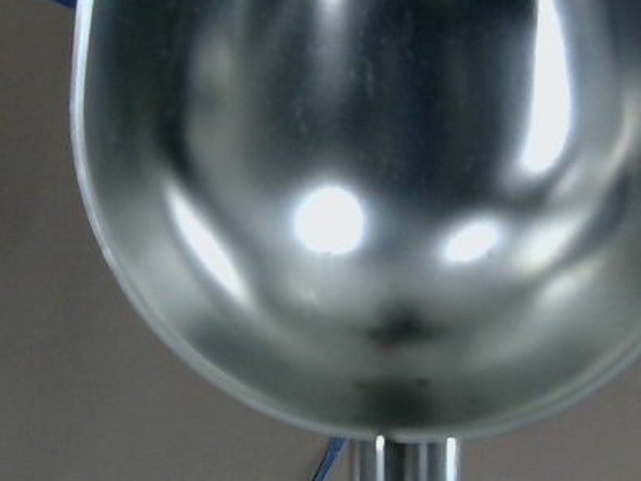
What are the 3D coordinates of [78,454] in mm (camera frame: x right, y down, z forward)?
(-150, 132, 460)

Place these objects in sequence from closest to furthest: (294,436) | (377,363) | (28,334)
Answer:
1. (377,363)
2. (28,334)
3. (294,436)

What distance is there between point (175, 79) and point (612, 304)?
3.58 inches

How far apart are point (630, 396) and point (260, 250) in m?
0.408

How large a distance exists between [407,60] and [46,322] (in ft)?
1.101

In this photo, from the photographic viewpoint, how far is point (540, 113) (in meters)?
0.146

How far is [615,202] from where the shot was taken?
139mm

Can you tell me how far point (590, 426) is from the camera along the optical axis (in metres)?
0.481

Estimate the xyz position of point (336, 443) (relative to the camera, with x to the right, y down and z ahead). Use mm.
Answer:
(10, 129, 471)

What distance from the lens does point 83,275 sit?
0.414m

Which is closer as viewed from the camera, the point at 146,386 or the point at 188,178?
the point at 188,178

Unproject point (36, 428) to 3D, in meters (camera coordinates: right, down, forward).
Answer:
(-0.171, 0.114, 0.450)

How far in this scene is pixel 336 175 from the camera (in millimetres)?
144

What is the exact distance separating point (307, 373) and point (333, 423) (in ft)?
0.045

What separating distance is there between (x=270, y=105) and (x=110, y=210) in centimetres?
3.7

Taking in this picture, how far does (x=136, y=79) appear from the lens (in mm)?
140

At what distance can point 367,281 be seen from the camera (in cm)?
13.9

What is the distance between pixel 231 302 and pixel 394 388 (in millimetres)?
33

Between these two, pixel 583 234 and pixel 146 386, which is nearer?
pixel 583 234

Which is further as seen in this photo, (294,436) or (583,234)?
(294,436)

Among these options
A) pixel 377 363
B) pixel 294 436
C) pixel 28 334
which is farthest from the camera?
pixel 294 436

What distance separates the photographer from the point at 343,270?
13.9 centimetres

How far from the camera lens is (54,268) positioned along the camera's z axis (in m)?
0.411
